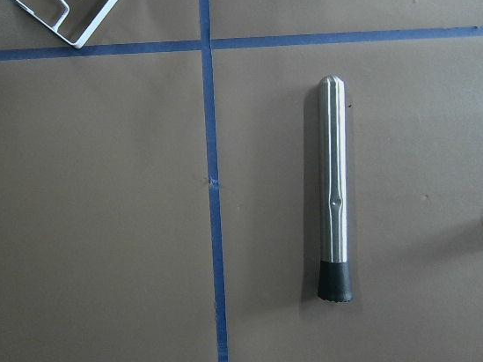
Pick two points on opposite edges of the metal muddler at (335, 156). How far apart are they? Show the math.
Physical size ≈ 20.7 cm
Opposite edges: (335, 77), (335, 301)
Apparent size = 301 - 77 = 224 px
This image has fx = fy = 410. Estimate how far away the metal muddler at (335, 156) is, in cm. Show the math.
Depth = focal length × physical size / apparent size = 410 × 20.7 / 224 = 37.9 cm
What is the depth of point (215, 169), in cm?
39.6
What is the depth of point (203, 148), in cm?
39.6
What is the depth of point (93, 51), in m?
0.394
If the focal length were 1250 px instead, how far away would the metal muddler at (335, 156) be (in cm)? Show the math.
Depth = focal length × physical size / apparent size = 1250 × 20.7 / 224 = 115.5 cm
